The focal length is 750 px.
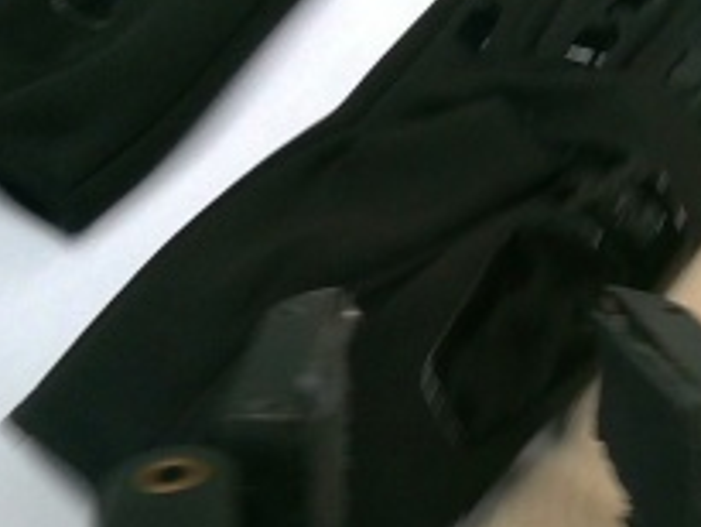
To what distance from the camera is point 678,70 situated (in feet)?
0.538

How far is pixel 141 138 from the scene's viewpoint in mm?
198

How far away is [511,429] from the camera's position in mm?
120

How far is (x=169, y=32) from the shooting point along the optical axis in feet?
0.681

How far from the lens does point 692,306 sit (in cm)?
13.6

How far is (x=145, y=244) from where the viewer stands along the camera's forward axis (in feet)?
0.628

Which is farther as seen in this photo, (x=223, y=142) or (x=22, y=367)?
(x=223, y=142)

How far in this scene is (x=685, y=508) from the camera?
6.9 cm

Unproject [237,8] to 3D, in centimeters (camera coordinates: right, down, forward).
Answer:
(-3.1, -7.2, 21.8)

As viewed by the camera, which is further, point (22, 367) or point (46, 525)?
point (22, 367)

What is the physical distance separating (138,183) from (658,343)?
0.501ft

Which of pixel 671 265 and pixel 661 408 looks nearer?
pixel 661 408

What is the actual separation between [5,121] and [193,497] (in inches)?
6.17

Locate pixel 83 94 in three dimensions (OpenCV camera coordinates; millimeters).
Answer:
(-67, -43, 197)

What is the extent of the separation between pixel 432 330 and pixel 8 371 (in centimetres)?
10.7

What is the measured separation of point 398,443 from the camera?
0.398 feet

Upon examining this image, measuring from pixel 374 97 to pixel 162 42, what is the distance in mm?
59

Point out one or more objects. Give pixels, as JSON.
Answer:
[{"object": "black glove", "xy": [439, 207]}]
